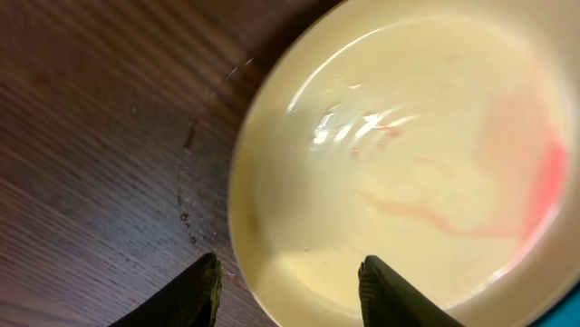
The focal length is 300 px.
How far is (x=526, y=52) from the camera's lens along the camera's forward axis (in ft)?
0.416

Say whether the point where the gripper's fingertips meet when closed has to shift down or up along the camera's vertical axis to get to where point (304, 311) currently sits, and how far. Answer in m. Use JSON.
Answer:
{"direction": "down", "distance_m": 0.043}

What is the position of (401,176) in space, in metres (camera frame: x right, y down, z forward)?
(0.056, 0.006, 0.149)

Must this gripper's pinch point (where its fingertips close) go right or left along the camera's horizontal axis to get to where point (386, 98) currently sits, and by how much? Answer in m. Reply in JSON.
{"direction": "right", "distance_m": 0.044}

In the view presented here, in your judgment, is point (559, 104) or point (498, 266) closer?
point (559, 104)

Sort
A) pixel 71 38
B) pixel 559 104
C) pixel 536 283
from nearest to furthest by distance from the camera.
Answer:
pixel 71 38, pixel 559 104, pixel 536 283

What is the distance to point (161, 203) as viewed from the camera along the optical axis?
0.469 ft

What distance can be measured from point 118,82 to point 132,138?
0.025 meters

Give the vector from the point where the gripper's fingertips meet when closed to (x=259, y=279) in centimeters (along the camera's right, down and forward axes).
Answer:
(-1.4, 2.2, 4.7)

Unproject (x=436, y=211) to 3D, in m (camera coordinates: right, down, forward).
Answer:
(0.079, 0.025, 0.159)

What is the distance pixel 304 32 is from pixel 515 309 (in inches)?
7.31

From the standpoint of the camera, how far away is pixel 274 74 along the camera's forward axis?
0.119 m

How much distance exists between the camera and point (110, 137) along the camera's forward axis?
0.130 m

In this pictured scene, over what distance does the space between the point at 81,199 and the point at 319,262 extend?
0.121m

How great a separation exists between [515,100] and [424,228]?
0.254ft

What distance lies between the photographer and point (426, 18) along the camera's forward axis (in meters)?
0.118

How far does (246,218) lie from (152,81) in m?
0.073

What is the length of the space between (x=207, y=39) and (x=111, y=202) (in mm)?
88

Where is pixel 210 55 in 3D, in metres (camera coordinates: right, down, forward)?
(-0.035, -0.046, 0.126)

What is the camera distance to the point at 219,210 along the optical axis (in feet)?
0.487

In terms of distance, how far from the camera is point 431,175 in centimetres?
15.1

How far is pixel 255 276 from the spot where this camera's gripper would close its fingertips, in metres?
0.052

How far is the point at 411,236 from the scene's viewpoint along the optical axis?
16.2cm

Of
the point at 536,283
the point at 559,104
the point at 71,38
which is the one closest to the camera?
the point at 71,38

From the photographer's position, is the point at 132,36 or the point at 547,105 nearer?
the point at 132,36

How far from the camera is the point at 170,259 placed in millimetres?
153
